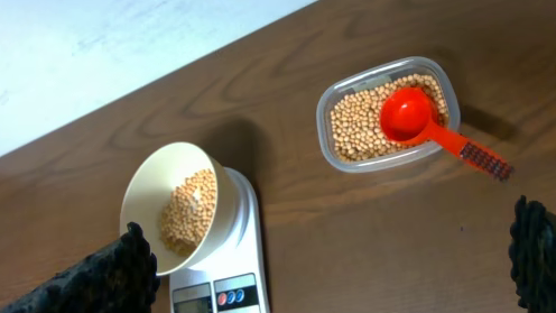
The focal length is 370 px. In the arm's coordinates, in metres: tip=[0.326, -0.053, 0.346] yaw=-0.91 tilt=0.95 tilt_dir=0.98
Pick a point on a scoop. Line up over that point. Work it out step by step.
Scoop: at (410, 128)
Spot straight below the gripper: (457, 284)
Error right in the image ≈ -0.020 m
Error up in the image ≈ 0.159 m
Image right, in the arm's axes = (cos(yaw), sin(yaw)) = (cos(-0.91), sin(-0.91)) = (0.614, -0.790)
Image up, in the arm's axes = (-sin(yaw), cos(yaw)) = (0.790, 0.614)
Move = error right × image right + error up × image up = -0.020 × (0.614, -0.790) + 0.159 × (0.790, 0.614) = (0.113, 0.113) m
Target = tip + move = (0.326, -0.053) + (0.113, 0.113) = (0.439, 0.060) m
Distance to move = √(0.113² + 0.113²) = 0.160 m
Lined up before moving (within 0.02 m)? 0.160 ≥ 0.02, so no
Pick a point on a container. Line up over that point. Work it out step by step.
Container: at (386, 73)
Spot straight below the gripper: (457, 284)
Error right in the image ≈ -0.039 m
Error up in the image ≈ 0.228 m
Image right, in the arm's axes = (cos(yaw), sin(yaw)) = (cos(-0.91), sin(-0.91)) = (0.614, -0.790)
Image up, in the arm's axes = (-sin(yaw), cos(yaw)) = (0.790, 0.614)
Move = error right × image right + error up × image up = -0.039 × (0.614, -0.790) + 0.228 × (0.790, 0.614) = (0.156, 0.171) m
Target = tip + move = (0.326, -0.053) + (0.156, 0.171) = (0.482, 0.118) m
Distance to move = √(0.156² + 0.171²) = 0.231 m
Lined up before moving (within 0.02 m)? 0.231 ≥ 0.02, so no
